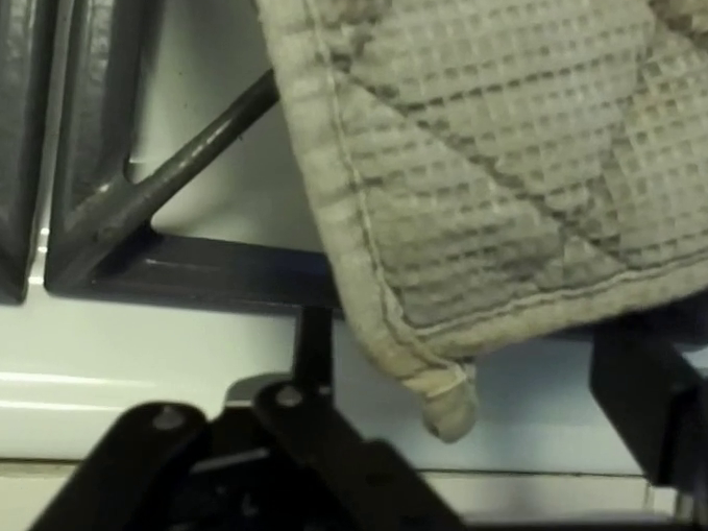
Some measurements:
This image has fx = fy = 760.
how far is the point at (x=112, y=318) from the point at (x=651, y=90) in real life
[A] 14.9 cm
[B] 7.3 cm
[A] 14.9 cm
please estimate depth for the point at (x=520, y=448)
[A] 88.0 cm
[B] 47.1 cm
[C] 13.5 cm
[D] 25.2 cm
[D] 25.2 cm
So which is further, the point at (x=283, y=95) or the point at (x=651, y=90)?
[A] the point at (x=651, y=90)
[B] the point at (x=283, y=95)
[A] the point at (x=651, y=90)
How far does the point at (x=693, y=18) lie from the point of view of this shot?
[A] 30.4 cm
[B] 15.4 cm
[B] 15.4 cm
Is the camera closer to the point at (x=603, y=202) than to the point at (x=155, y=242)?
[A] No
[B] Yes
[B] Yes
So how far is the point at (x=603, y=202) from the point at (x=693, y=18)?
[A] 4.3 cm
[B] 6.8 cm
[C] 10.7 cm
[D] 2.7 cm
[A] 4.3 cm
